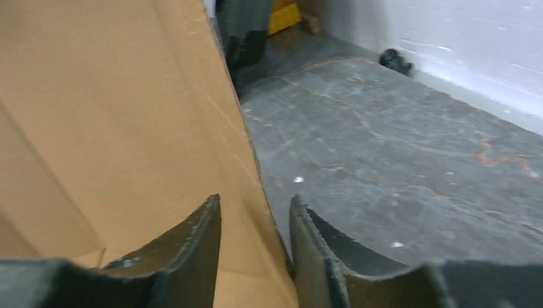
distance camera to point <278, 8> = 57.5 cm
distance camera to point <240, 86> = 46.0 cm
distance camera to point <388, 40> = 38.5 cm
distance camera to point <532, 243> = 17.2 cm
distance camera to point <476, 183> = 21.0 cm
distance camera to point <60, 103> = 19.2 cm
